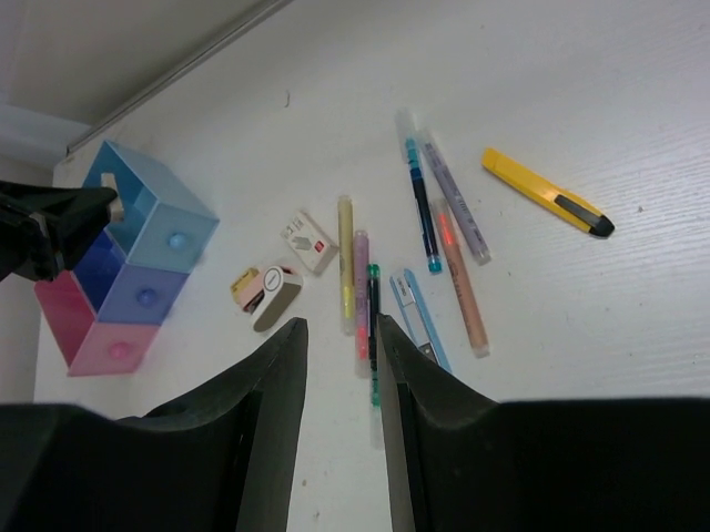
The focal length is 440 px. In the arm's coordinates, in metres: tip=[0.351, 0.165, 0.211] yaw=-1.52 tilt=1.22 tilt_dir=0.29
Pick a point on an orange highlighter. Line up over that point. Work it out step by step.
Orange highlighter: pixel (447, 235)
Spot straight below the gripper: (502, 356)
Error right in the image ≈ -0.028 m
Error up in the image ≈ 0.089 m
Image right, in the arm's axes = (cos(yaw), sin(yaw)) = (cos(-1.52), sin(-1.52)) = (0.051, -0.999)
Image up, in the arm's axes = (-sin(yaw), cos(yaw)) = (0.999, 0.051)
Move = error right × image right + error up × image up = -0.028 × (0.051, -0.999) + 0.089 × (0.999, 0.051) = (0.087, 0.033) m
Target = tip + move = (0.351, 0.165) + (0.087, 0.033) = (0.438, 0.198) m
Length of the move = √(0.087² + 0.033²) = 0.093 m
Lined up already (within 0.02 m)? 0.093 ≥ 0.02, so no
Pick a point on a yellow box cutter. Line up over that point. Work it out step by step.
Yellow box cutter: pixel (568, 205)
Spot straight below the gripper: (502, 356)
Error right in the image ≈ 0.056 m
Error up in the image ≈ 0.091 m
Image right, in the arm's axes = (cos(yaw), sin(yaw)) = (cos(-1.52), sin(-1.52)) = (0.051, -0.999)
Image up, in the arm's axes = (-sin(yaw), cos(yaw)) = (0.999, 0.051)
Move = error right × image right + error up × image up = 0.056 × (0.051, -0.999) + 0.091 × (0.999, 0.051) = (0.094, -0.051) m
Target = tip + move = (0.351, 0.165) + (0.094, -0.051) = (0.445, 0.114) m
Length of the move = √(0.094² + (-0.051)²) = 0.107 m
Lined up already (within 0.02 m)? 0.107 ≥ 0.02, so no
